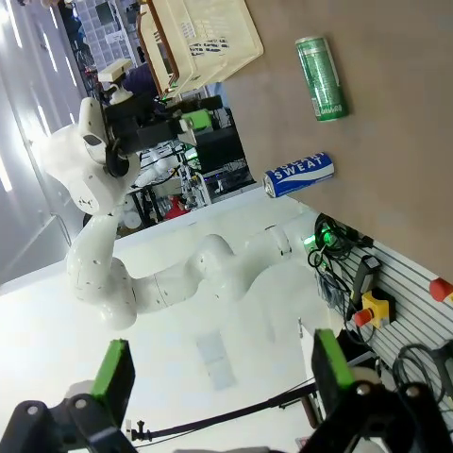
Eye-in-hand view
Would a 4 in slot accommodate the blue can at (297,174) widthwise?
Yes
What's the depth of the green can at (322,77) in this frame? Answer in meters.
Approximately 0.454 m.
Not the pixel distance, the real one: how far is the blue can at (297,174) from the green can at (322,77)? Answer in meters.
About 0.192 m apart.
